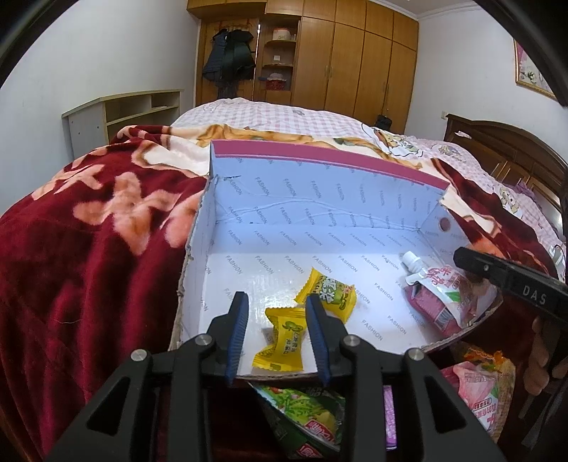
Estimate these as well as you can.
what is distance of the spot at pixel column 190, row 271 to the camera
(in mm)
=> 127 mm.
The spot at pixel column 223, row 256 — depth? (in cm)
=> 19.0 cm.
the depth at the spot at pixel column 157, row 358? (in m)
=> 0.066 m.
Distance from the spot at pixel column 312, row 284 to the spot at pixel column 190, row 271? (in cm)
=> 8.8 cm.
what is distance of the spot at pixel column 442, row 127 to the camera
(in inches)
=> 61.4 in.
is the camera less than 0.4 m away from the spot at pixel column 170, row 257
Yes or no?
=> Yes.
